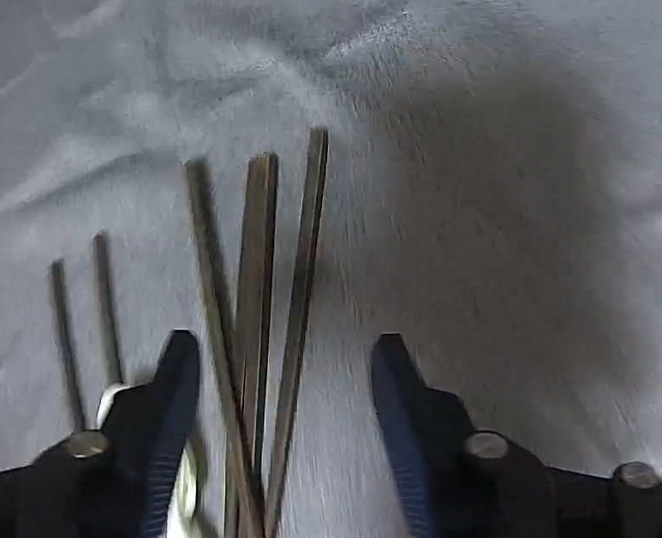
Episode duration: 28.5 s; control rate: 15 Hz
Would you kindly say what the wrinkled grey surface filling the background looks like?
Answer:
It looks like a grey cloth or sheet.
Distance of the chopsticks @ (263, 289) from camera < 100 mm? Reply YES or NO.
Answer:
NO.
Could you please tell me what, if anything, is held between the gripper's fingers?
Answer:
Nothing appears to be held
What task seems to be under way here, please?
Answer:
Possibly picking up thin sticks
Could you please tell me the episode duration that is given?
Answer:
28.5 s
